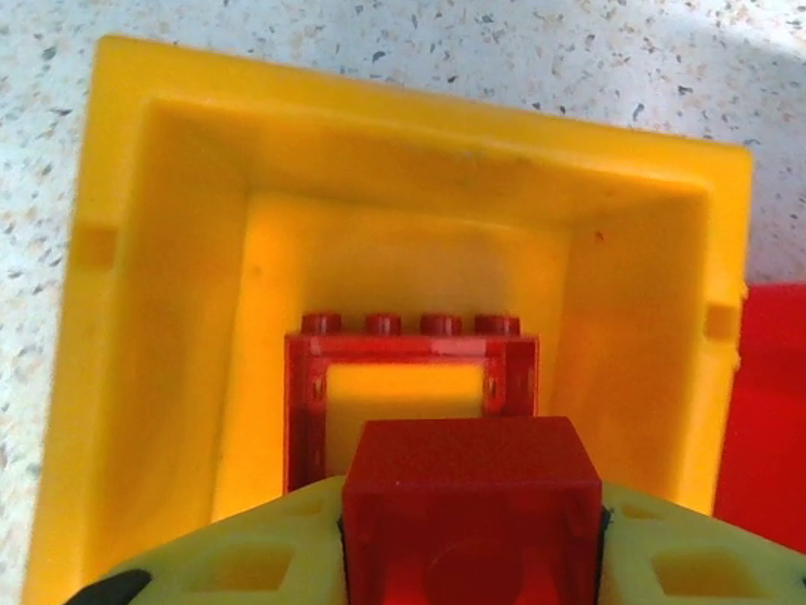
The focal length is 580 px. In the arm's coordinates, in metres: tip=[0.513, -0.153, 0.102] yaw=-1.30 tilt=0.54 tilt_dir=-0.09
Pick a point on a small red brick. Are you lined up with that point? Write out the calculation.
Small red brick: at (469, 531)
Going straight down, the gripper lands at: (473, 512)
Offset right in the picture ≈ -0.005 m
Offset up in the picture ≈ 0.004 m
Picture right, in the arm's axes = (cos(yaw), sin(yaw)) = (cos(-1.30), sin(-1.30)) = (0.267, -0.964)
Picture up, in the arm's axes = (-sin(yaw), cos(yaw)) = (0.964, 0.267)
Move = offset right * picture right + offset up * picture up = -0.005 * (0.267, -0.964) + 0.004 * (0.964, 0.267) = (0.003, 0.006) m
Goal = tip + move = (0.513, -0.153) + (0.003, 0.006) = (0.516, -0.147) m
Distance to move = sqrt(0.003^2 + 0.006^2) = 0.007 m
Lined up (within 0.02 m)? 0.007 < 0.02, so yes
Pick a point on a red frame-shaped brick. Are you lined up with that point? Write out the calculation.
Red frame-shaped brick: at (409, 350)
Going straight down, the gripper lands at: (473, 512)
Offset right in the picture ≈ -0.005 m
Offset up in the picture ≈ 0.023 m
Picture right, in the arm's axes = (cos(yaw), sin(yaw)) = (cos(-1.30), sin(-1.30)) = (0.267, -0.964)
Picture up, in the arm's axes = (-sin(yaw), cos(yaw)) = (0.964, 0.267)
Move = offset right * picture right + offset up * picture up = -0.005 * (0.267, -0.964) + 0.023 * (0.964, 0.267) = (0.021, 0.011) m
Goal = tip + move = (0.513, -0.153) + (0.021, 0.011) = (0.534, -0.142) m
Distance to move = sqrt(0.021^2 + 0.011^2) = 0.024 m
Lined up (within 0.02 m)? 0.024 >= 0.02, so no
